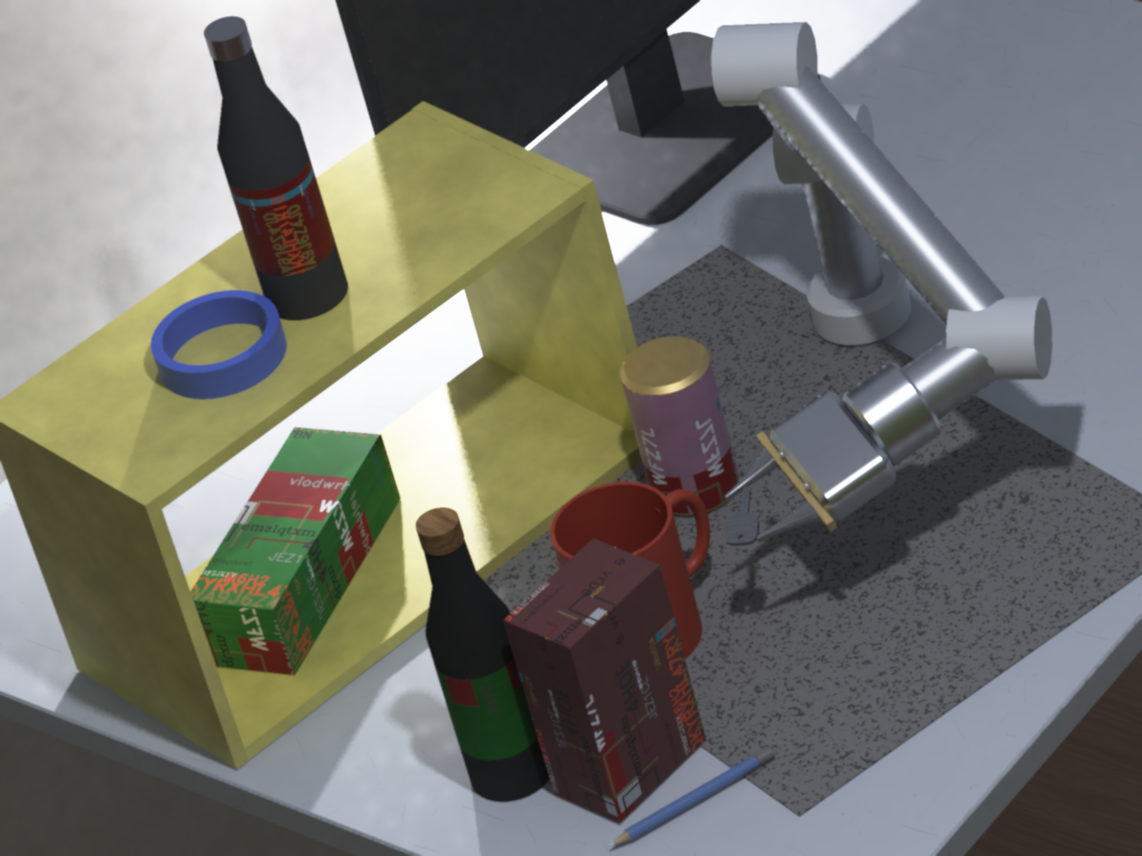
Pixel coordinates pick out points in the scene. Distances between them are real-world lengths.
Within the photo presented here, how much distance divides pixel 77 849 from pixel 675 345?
760 millimetres

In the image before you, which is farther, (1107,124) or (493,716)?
(1107,124)

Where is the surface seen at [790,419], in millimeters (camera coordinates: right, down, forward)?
(153, -6, 3441)

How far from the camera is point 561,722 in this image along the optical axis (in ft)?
10.934

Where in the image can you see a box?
(605,679)

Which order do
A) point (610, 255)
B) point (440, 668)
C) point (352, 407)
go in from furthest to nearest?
point (352, 407)
point (610, 255)
point (440, 668)

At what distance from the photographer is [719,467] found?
11.762ft

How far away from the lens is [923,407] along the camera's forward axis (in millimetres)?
3407

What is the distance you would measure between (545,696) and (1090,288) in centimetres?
63.4

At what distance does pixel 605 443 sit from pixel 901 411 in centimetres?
33.8

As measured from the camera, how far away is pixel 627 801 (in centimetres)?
336.2

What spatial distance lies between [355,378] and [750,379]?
32.2 centimetres

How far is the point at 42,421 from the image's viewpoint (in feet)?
11.302

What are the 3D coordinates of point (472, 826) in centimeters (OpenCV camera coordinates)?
(-6.8, 27.5, 339.5)

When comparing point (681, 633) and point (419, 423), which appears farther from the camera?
point (419, 423)

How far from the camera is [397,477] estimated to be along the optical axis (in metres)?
3.697

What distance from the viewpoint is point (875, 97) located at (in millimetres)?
3973

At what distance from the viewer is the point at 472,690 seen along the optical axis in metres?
3.344
